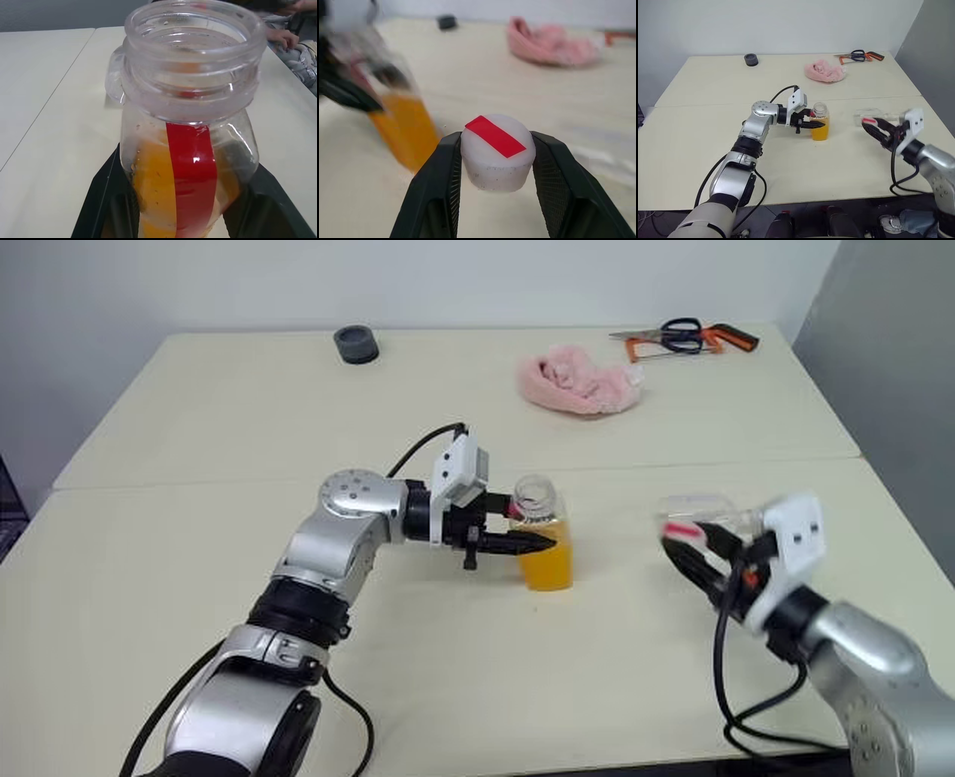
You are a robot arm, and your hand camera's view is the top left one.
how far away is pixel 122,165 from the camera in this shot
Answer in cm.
I'd say 6.9 cm.
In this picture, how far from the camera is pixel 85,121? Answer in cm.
Pixel 85,121 sits about 25.9 cm away.
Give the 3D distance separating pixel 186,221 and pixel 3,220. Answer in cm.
That's roughly 18.8 cm.
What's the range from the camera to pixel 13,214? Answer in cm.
Its depth is about 17.2 cm.
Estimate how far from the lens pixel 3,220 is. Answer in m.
Maybe 0.168 m.
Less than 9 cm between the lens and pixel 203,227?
Yep.
